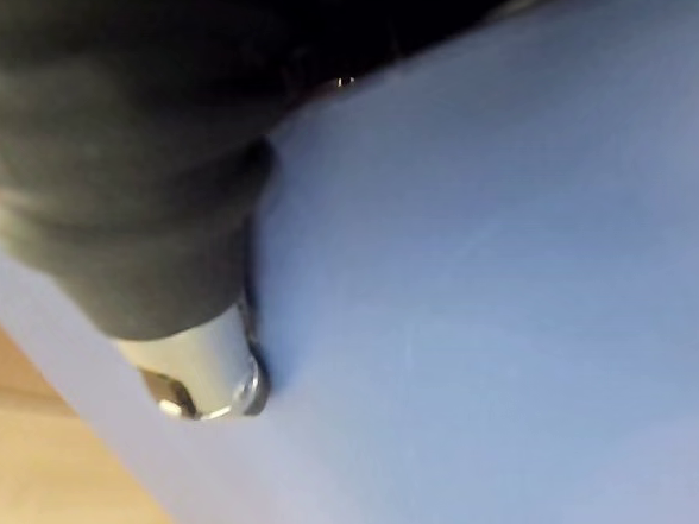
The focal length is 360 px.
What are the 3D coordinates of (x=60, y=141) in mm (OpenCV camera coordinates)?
(-44, -18, 54)

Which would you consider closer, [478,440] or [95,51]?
[95,51]

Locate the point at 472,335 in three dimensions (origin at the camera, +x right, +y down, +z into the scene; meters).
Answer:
(0.027, 0.016, 0.079)

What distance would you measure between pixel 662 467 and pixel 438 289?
2.30 inches

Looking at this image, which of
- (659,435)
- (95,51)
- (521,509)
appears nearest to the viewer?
(95,51)

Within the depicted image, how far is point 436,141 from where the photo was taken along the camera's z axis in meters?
0.065

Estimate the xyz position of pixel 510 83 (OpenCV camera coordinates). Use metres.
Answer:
(0.022, -0.025, 0.053)

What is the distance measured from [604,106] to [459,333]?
48 millimetres

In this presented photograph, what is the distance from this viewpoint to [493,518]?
0.099 m

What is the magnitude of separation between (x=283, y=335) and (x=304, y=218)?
0.038 metres

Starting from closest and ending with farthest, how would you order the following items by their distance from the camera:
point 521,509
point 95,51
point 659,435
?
1. point 95,51
2. point 659,435
3. point 521,509

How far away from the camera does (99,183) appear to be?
0.193 ft

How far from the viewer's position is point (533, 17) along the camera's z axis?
0.159 ft

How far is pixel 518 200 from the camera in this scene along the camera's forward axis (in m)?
0.063

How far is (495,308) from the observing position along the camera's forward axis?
0.245ft

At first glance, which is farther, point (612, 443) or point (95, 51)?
point (612, 443)

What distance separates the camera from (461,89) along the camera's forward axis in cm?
5.6

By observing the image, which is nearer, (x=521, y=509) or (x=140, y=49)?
(x=140, y=49)

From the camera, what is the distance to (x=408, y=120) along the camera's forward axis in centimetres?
6.6

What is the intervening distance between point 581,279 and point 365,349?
5.0 cm

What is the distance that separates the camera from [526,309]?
72mm

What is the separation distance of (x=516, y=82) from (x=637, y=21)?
14 millimetres

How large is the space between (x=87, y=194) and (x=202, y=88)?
2.7 cm
